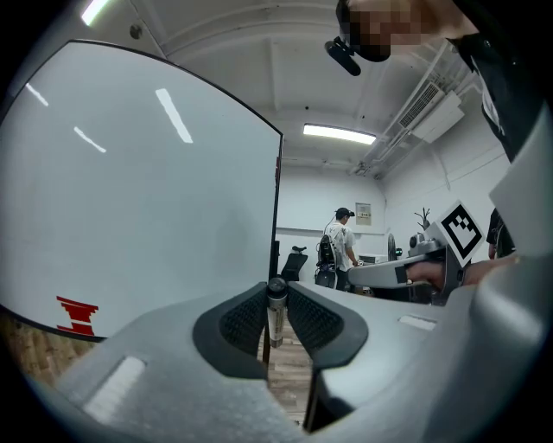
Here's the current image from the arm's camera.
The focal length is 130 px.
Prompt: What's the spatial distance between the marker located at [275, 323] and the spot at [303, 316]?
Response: Approx. 0.05 m.

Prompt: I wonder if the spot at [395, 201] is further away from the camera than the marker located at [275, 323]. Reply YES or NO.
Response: YES.

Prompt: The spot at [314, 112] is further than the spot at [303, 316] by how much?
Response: Approx. 1.95 m.

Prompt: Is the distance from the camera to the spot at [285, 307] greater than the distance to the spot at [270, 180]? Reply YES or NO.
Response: NO.

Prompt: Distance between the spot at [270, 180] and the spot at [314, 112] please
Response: Approx. 2.51 m.

